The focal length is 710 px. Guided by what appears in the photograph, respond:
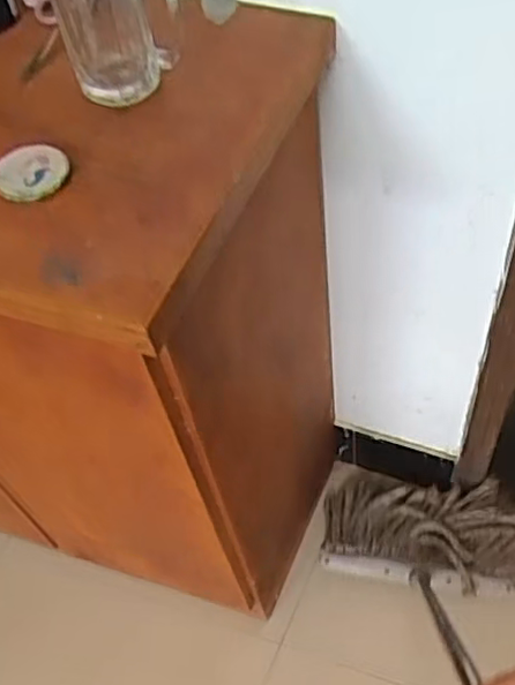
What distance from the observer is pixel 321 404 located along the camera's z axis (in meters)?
1.309

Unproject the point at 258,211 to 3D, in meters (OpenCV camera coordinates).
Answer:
(0.006, -0.130, 0.859)

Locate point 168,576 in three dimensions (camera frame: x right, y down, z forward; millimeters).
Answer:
(-160, 413, 1224)

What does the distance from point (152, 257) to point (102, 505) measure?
0.533 meters

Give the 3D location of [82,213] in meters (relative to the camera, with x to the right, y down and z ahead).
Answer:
(-0.148, -0.099, 0.703)

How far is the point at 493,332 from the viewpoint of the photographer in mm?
1111

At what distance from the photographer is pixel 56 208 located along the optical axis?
0.708 metres

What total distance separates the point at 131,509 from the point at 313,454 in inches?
15.80

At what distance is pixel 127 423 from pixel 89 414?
0.050 metres

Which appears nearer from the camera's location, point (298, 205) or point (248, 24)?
point (248, 24)

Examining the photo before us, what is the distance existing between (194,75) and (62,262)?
0.844 feet

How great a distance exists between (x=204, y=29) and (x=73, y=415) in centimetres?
42.9

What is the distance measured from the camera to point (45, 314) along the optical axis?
651mm

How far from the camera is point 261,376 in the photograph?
3.450 ft

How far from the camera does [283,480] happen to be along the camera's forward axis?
1.194 m

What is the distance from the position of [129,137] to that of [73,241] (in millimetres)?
142

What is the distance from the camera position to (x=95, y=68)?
77.8cm

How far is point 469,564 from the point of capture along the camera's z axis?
1.263 metres

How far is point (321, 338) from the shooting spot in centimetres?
124.3
